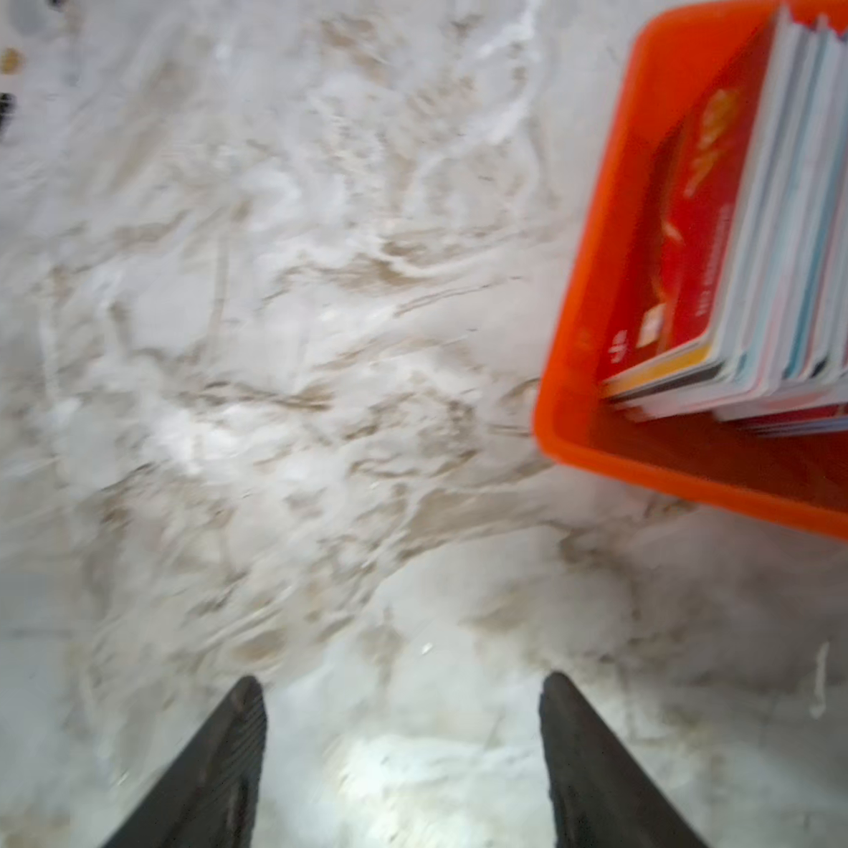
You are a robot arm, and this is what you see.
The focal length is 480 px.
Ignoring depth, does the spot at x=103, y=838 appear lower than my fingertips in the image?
yes

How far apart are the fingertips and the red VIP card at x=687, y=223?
13.6 cm

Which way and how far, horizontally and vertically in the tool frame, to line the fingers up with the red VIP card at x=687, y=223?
8.0 cm to the right; 7.4 cm up

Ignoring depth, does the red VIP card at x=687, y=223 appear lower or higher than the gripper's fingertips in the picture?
higher

